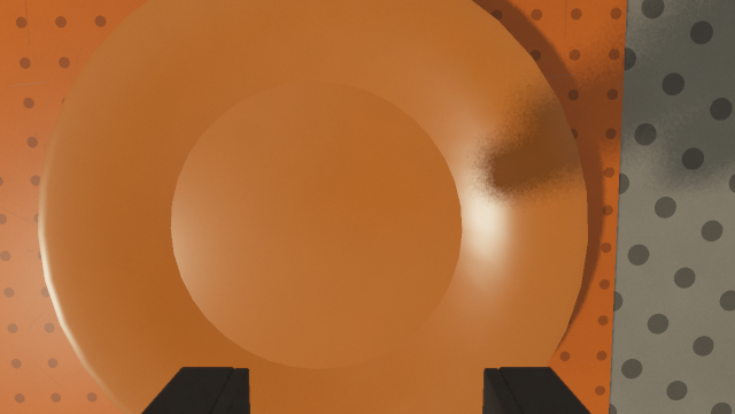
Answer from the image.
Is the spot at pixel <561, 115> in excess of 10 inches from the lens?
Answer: No.
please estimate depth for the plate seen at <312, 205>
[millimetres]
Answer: Roughly 196 millimetres.
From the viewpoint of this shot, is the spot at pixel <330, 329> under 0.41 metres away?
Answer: Yes.
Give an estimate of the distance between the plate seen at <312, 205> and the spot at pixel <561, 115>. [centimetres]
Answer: roughly 8.5 centimetres
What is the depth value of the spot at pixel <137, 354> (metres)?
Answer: It's about 0.194 metres away.
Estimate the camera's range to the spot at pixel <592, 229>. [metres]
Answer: Estimated at 0.201 metres.
